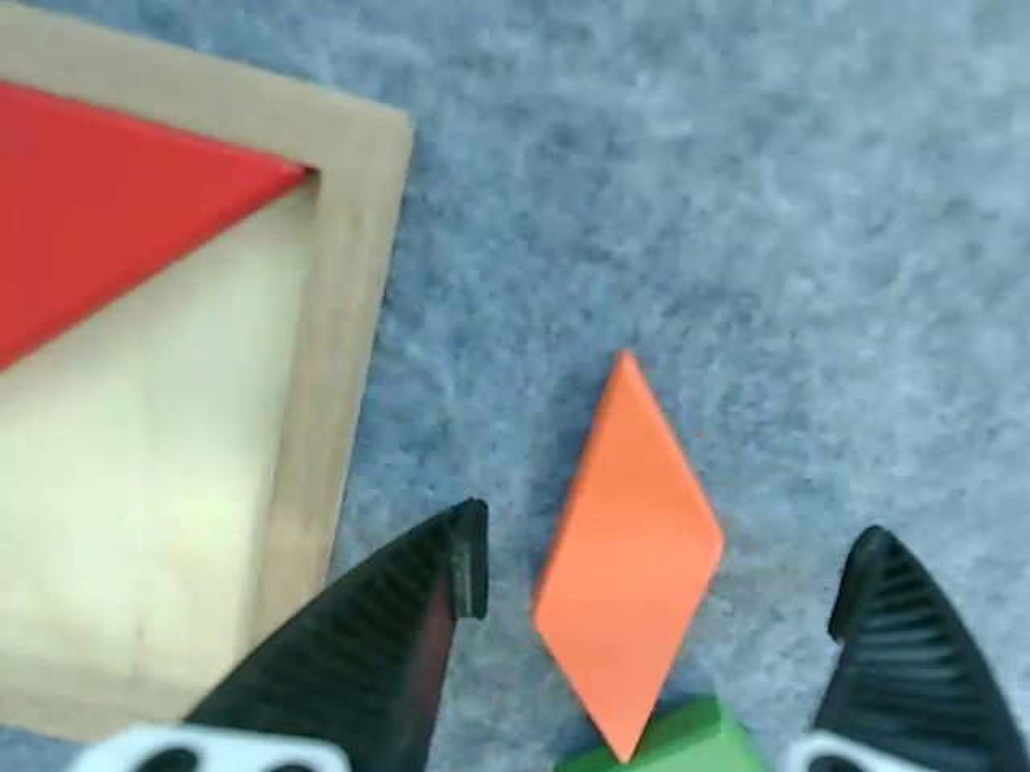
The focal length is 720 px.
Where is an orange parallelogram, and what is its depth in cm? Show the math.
Position in the image: (630, 554)
Edge pixels: (558, 533), (709, 584)
Size in the image = √((709 - 558)² + (584 - 533)²) = 159 px
True size ≈ 2.6 cm
Distance = focal length × true size / size in the image = 720 × 2.6 / 159 = 11.8 cm
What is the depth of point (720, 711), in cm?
13.2
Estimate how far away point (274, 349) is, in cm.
11.5
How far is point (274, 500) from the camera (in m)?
0.118
